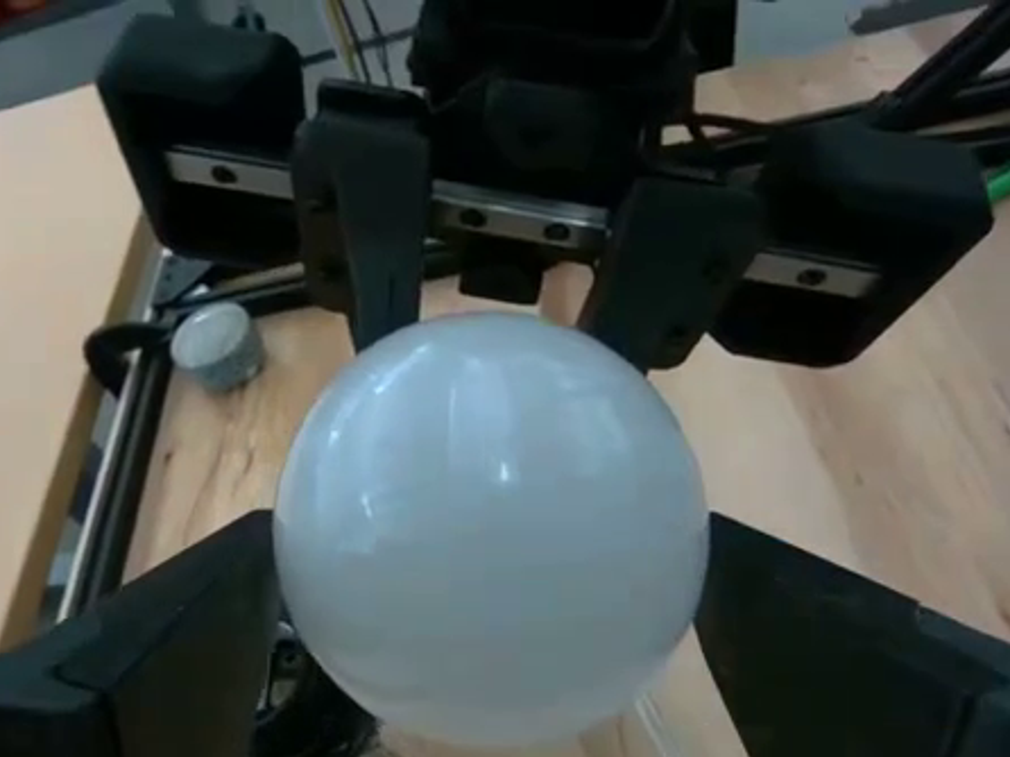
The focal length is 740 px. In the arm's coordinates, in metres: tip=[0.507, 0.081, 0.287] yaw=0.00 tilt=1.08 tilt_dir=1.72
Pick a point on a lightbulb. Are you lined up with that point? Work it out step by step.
Lightbulb: pixel (478, 454)
Where the gripper would land if lowered straight down: (486, 542)
Gap right in the image ≈ 0.004 m
Gap up in the image ≈ -0.003 m
Image right, in the arm's axes = (cos(yaw), sin(yaw)) = (cos(0.00), sin(0.00)) = (1.000, 0.000)
Image up, in the arm's axes = (-sin(yaw), cos(yaw)) = (0.000, 1.000)
Move = gap right · image right + gap up · image up = 0.004 · (1.000, 0.000) + (-0.003) · (0.000, 1.000) = (0.004, -0.003) m
New position = tip + move = (0.507, 0.081) + (0.004, -0.003) = (0.511, 0.078) m
Length of the move = √(0.004² + (-0.003)²) = 0.005 m
Lined up (within 0.02 m)? 0.005 < 0.02, so yes
